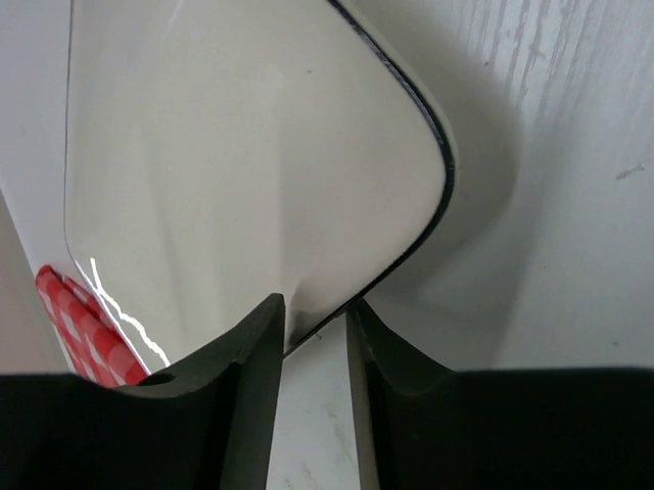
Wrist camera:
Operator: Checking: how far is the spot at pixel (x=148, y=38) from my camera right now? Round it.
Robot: 18 centimetres
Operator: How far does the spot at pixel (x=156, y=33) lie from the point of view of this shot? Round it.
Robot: 18 centimetres
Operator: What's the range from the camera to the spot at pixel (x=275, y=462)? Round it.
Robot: 26 centimetres
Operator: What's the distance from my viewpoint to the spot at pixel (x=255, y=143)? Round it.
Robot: 16 centimetres
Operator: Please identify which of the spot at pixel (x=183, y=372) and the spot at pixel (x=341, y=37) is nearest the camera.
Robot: the spot at pixel (x=183, y=372)
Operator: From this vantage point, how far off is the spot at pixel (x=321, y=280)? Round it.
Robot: 16 centimetres
